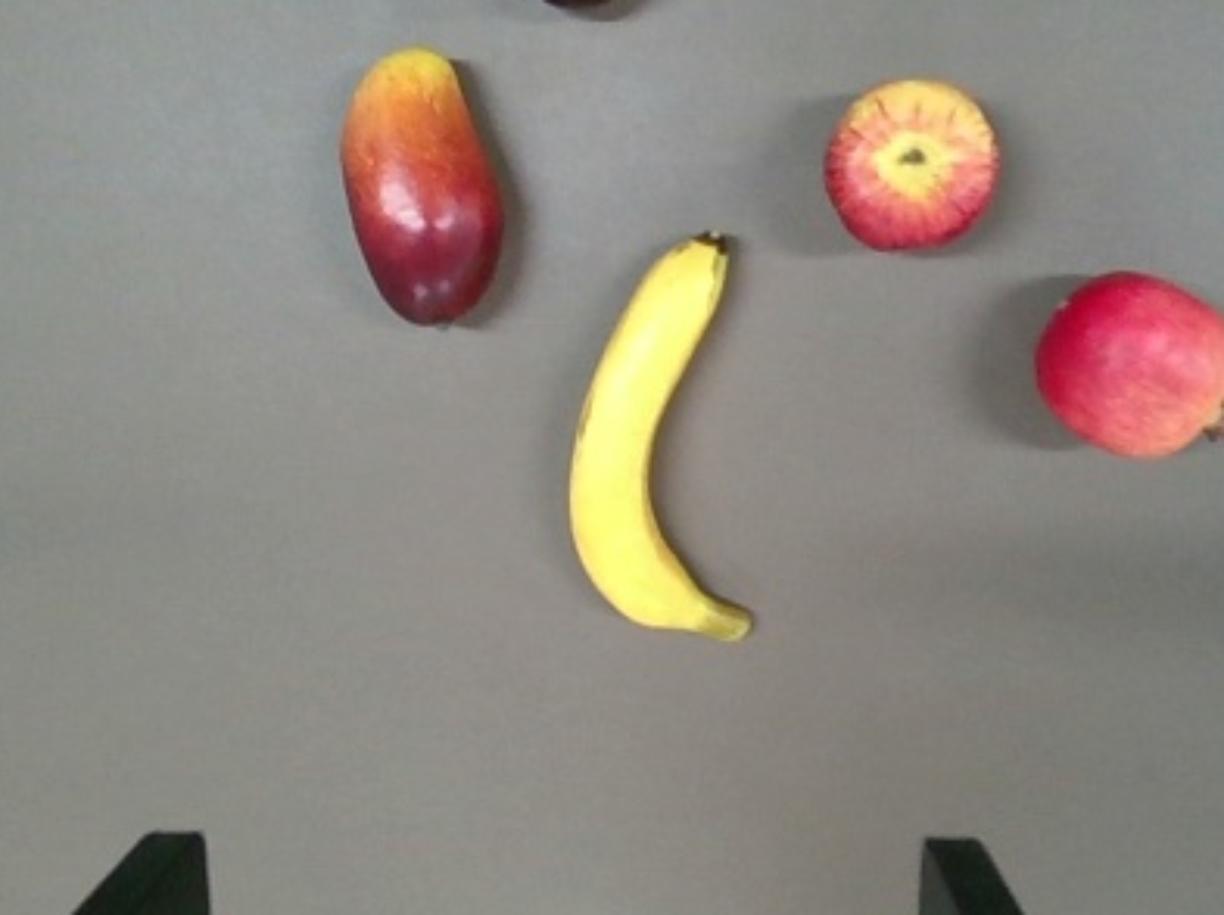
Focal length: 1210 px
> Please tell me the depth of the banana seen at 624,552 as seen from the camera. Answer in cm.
About 56.4 cm.
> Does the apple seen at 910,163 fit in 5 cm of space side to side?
No.
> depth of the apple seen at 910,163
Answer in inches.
About 19.2 in.
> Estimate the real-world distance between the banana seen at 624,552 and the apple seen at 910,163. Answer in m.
About 0.215 m.
